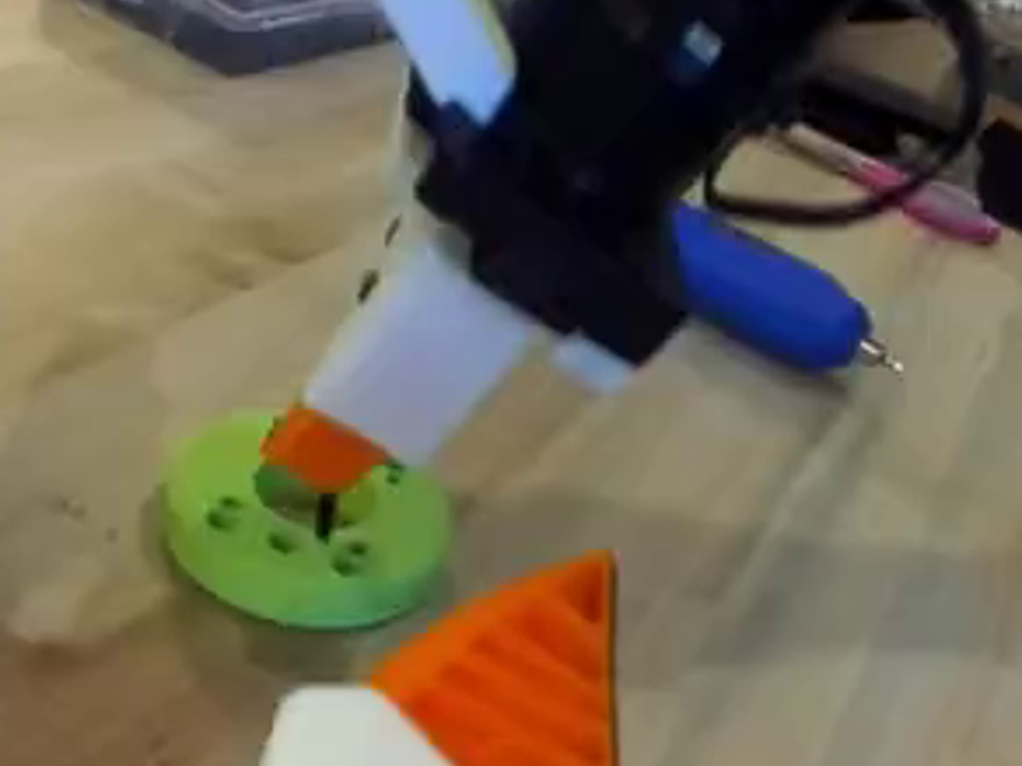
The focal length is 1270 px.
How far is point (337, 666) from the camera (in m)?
0.372
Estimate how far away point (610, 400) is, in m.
0.542
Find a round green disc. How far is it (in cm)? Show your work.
Pixel: (348, 582)
Endpoints: (165, 477), (436, 582)
Size in the image = √((436 − 165)² + (582 − 477)²) = 291 px
Real size ≈ 8.7 cm
Distance = focal length × real size / size in the image = 1270 × 8.7 / 291 = 38.0 cm
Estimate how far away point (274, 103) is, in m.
0.659
